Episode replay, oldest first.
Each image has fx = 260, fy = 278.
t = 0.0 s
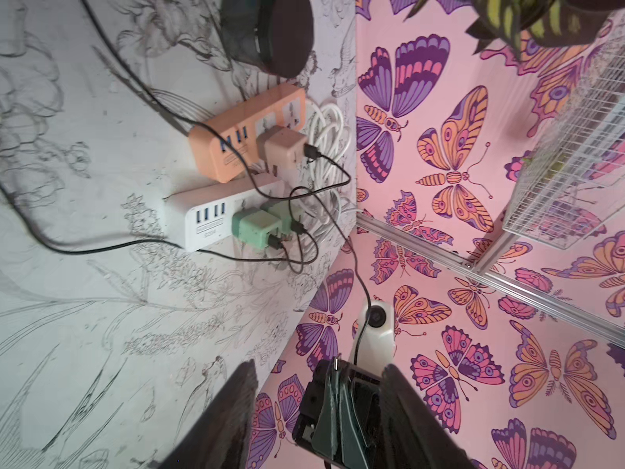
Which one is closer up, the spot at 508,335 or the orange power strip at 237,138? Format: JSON {"answer": "orange power strip at 237,138"}
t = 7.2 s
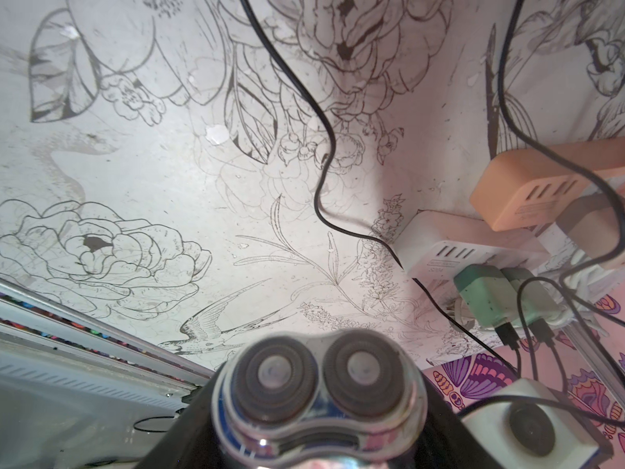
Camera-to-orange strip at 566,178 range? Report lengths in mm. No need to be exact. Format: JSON {"answer_mm": 180}
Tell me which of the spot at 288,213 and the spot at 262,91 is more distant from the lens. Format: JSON {"answer": "spot at 288,213"}
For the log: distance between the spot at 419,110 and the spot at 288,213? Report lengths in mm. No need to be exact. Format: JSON {"answer_mm": 105}
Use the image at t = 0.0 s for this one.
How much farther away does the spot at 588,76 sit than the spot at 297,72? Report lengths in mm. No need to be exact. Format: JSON {"answer_mm": 82}
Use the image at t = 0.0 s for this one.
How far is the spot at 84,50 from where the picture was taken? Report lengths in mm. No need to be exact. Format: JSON {"answer_mm": 173}
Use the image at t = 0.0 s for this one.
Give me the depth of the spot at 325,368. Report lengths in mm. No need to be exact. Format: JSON {"answer_mm": 263}
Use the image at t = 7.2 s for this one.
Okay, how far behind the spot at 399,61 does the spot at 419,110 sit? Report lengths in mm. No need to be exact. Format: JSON {"answer_mm": 21}
